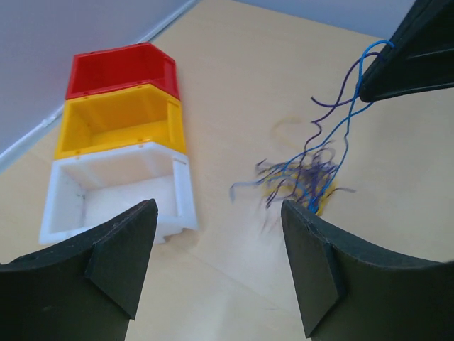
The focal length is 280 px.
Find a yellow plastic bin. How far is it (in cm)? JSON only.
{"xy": [139, 114], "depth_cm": 47.8}
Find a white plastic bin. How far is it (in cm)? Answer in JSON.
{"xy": [95, 186], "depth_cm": 42.4}
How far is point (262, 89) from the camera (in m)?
0.540
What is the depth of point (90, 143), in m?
0.475
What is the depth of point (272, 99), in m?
0.523
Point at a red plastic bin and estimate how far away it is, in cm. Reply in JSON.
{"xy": [117, 69], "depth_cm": 52.4}
